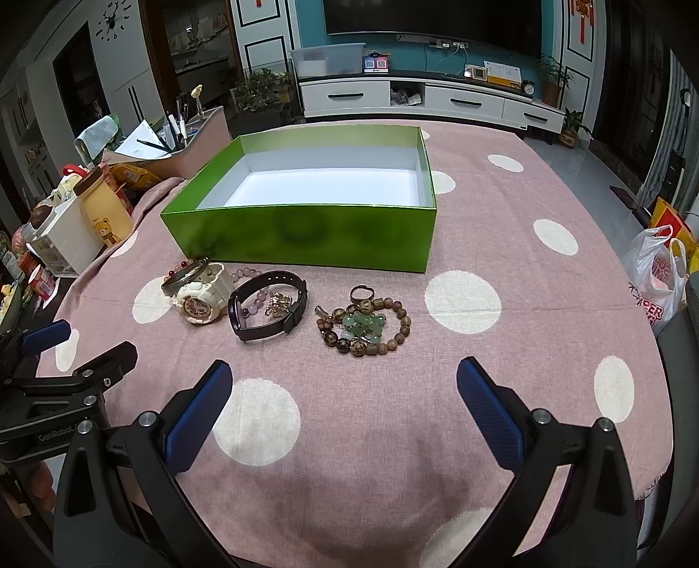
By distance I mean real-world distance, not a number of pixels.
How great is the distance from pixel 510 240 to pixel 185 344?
358mm

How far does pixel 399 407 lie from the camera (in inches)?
6.77

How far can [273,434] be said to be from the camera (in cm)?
16.5

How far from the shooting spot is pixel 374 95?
1462 mm

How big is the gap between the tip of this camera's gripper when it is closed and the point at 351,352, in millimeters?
73

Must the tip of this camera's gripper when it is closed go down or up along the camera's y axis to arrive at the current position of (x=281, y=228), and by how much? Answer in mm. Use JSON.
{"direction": "up", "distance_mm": 84}

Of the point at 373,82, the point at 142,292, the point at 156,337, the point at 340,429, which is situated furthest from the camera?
the point at 373,82

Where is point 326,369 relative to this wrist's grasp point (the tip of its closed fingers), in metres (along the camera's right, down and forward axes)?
(-0.016, 0.028, 0.066)

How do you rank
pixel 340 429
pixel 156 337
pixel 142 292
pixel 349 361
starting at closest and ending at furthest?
1. pixel 340 429
2. pixel 349 361
3. pixel 156 337
4. pixel 142 292

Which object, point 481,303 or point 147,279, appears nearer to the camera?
point 481,303

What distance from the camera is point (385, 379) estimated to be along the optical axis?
0.19 meters

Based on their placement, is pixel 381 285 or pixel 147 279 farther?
pixel 147 279

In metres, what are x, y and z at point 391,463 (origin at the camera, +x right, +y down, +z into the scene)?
(0.030, 0.119, 0.147)

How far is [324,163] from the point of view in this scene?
0.38 m

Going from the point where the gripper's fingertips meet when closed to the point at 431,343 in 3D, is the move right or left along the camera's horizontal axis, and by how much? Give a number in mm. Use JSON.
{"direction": "right", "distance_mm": 66}

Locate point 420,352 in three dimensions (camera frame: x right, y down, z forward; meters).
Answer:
(0.058, 0.053, 0.197)

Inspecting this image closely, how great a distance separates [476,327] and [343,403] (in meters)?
0.12

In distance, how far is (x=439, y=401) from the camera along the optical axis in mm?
171

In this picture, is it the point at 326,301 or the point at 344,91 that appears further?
the point at 344,91

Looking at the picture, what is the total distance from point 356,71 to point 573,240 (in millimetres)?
1753

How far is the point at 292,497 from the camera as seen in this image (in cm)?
13.5

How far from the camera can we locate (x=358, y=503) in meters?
0.13

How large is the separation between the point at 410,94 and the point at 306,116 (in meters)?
0.75

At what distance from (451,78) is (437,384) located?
6.470 ft

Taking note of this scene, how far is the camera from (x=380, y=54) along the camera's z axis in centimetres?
133.5

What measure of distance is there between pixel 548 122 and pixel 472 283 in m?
2.20

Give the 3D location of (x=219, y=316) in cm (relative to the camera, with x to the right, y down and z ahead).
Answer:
(-11.9, 3.1, 23.3)
